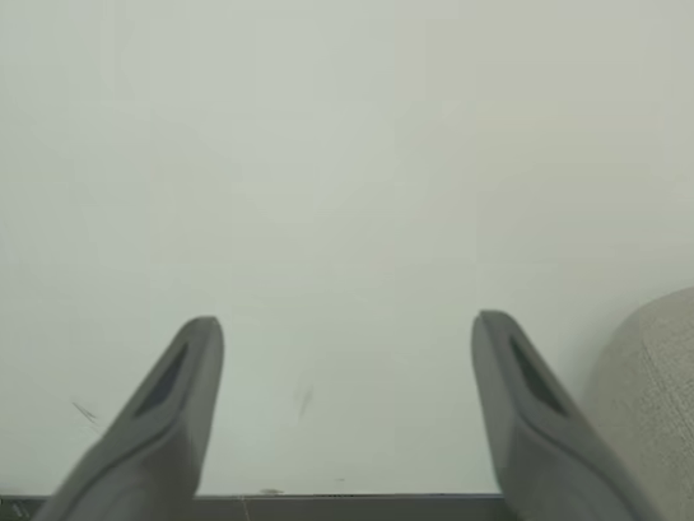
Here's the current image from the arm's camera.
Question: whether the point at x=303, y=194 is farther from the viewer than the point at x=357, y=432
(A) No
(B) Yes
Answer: A

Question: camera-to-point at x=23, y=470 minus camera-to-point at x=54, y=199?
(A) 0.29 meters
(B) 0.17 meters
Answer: B

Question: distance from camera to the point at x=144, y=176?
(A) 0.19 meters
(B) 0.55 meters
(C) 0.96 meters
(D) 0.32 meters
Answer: B

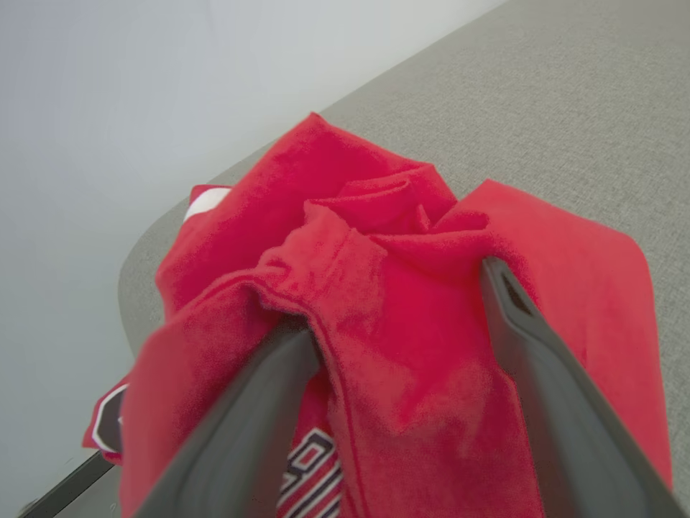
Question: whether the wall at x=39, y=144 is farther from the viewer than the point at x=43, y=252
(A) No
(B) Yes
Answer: A

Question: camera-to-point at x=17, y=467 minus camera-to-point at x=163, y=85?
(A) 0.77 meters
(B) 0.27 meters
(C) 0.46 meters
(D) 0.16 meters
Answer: D

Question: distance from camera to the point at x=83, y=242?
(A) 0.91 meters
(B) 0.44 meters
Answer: B

